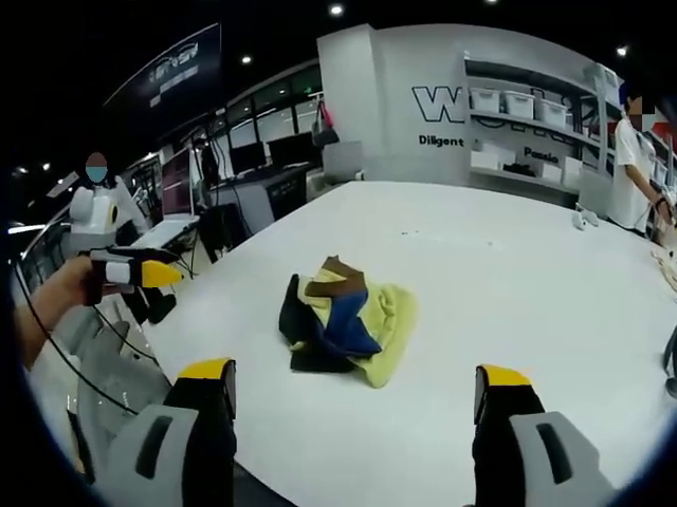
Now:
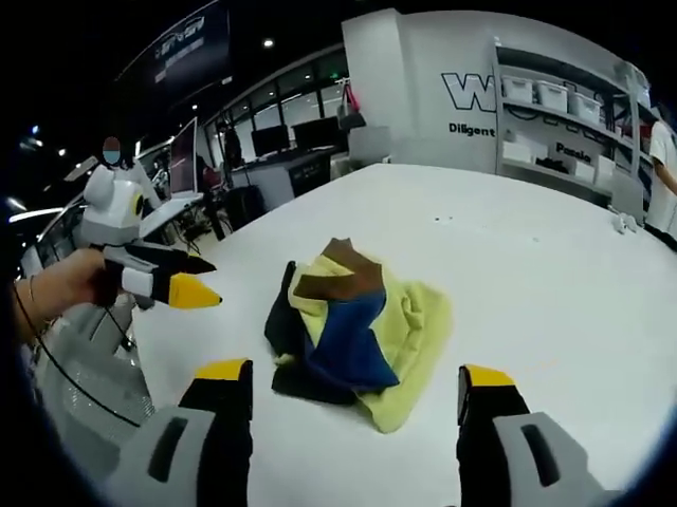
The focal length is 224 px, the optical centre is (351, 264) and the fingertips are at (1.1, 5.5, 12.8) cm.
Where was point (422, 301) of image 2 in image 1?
[394, 297]
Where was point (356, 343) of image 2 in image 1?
[350, 325]
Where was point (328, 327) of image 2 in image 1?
[332, 315]
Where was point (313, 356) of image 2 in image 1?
[325, 334]
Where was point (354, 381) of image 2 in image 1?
[352, 350]
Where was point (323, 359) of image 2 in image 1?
[331, 336]
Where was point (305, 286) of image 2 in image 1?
[313, 289]
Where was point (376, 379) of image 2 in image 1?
[366, 348]
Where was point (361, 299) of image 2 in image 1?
[352, 295]
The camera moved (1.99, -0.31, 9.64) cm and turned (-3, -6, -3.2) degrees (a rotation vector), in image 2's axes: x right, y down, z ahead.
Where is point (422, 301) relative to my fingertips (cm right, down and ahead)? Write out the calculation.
Same point in image 1: (394, 297)
Lens distortion: small
Without the rotation = (394, 297) rotated by (3, 6, 3.2) degrees = (417, 289)
Disparity in y = 289 - 301 = -12 px
Pixels from centre = 289 - 264 = 25 px
Depth = (focal length * move down - pixels from centre * move ahead) / disparity = (224 * (-0.31) - 25 * 9.64) / (-12) = (-69.44 - 241) / (-12) = -310.44 / (-12) = 25.9 cm
Right of the camera ~ 8.6 cm
Down from the camera ~ 4.5 cm
From the fingertips = (right, down, depth) - fingertips = (8.6, 4.5, 25.9) - (1.1, 5.5, 12.8) = (7.5, -1.0, 13.1) cm
Between the fingers? no
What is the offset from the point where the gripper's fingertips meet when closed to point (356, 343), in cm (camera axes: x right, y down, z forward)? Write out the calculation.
Same point in image 1: (350, 325)
Lens distortion: small
Without the rotation = (350, 325) rotated by (3, 6, 3.2) degrees = (370, 313)
Disparity in y = 313 - 343 = -30 px
Pixels from centre = 313 - 264 = 49 px
Depth = (focal length * move down - pixels from centre * move ahead) / disparity = (224 * (-0.31) - 49 * 9.64) / (-30) = (-69.44 - 472.36) / (-30) = -541.8 / (-30) = 18.1 cm
Right of the camera ~ 0.5 cm
Down from the camera ~ 6.6 cm
From the fingertips = (right, down, depth) - fingertips = (0.5, 6.6, 18.1) - (1.1, 5.5, 12.8) = (-0.6, 1.1, 5.3) cm
Between the fingers? no
